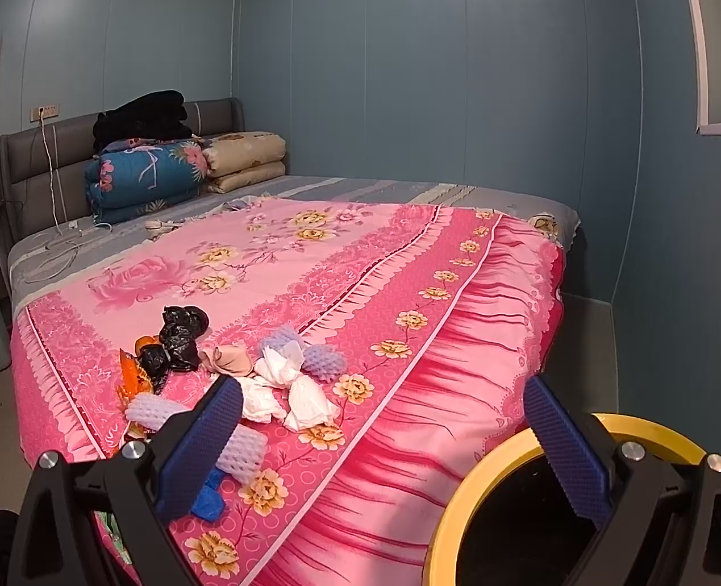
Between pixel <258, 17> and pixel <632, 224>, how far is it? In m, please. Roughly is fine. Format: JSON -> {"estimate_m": 2.73}
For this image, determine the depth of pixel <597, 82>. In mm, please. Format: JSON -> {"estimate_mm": 1066}
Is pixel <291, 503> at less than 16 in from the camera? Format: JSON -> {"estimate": true}
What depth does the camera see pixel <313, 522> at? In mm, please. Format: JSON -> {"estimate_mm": 251}
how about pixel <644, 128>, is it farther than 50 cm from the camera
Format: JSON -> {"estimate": true}
